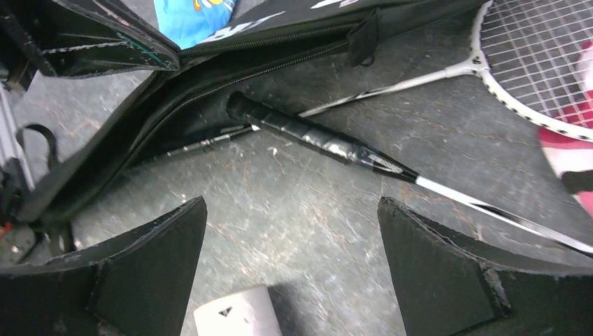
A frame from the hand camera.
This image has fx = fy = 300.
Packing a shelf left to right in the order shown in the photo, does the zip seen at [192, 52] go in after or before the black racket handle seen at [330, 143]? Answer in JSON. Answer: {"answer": "before"}
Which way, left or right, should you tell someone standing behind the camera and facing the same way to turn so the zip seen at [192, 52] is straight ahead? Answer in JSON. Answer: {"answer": "left"}
